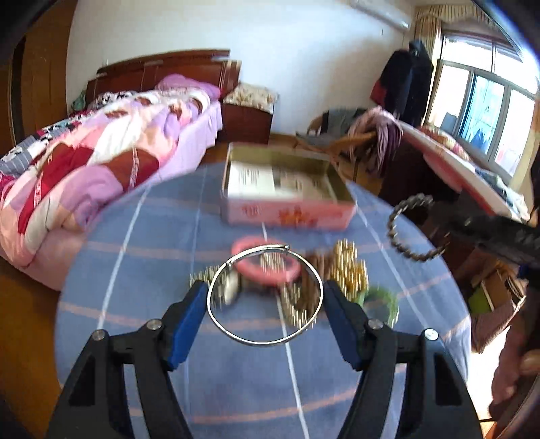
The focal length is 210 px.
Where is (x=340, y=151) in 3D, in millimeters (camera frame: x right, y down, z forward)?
(476, -483, 1149)

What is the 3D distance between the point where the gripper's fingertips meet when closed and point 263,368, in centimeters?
8.9

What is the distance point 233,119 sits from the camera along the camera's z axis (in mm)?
1854

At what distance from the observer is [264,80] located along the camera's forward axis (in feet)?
6.108

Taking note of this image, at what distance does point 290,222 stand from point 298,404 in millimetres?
229

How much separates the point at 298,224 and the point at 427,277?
23.2 centimetres

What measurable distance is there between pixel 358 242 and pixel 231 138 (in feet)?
6.620

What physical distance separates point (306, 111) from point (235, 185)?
2282mm

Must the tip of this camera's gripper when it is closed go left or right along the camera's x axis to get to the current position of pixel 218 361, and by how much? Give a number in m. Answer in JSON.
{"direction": "left", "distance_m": 0.039}

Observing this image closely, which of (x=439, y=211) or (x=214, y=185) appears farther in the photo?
(x=214, y=185)

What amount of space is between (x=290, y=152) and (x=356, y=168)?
106.8 cm

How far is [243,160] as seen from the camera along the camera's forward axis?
1.238 feet

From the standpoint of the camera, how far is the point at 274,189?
35.1 centimetres

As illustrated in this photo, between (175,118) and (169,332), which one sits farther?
(175,118)

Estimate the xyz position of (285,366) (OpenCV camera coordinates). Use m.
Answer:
(0.019, 0.122, 0.155)

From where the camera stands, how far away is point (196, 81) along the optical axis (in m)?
1.560

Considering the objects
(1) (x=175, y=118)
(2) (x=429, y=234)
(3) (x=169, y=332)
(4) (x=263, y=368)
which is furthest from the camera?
(2) (x=429, y=234)

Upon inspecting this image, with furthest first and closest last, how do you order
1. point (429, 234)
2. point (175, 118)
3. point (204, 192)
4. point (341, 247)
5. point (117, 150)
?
point (429, 234)
point (175, 118)
point (117, 150)
point (204, 192)
point (341, 247)

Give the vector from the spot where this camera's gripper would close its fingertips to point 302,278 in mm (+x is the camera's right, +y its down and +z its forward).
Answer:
(41, 17, 81)

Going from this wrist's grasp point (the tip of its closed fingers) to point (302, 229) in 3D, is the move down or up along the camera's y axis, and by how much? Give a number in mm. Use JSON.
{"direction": "up", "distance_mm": 35}

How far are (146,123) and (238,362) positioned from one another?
2.901 feet

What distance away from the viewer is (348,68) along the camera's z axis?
5.612 feet

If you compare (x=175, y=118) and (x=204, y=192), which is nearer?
(x=204, y=192)

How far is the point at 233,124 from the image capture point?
1892mm

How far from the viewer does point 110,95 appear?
1332mm

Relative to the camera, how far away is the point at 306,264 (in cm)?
18.4

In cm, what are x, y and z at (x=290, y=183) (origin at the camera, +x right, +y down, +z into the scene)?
(4.9, -8.5, 37.1)
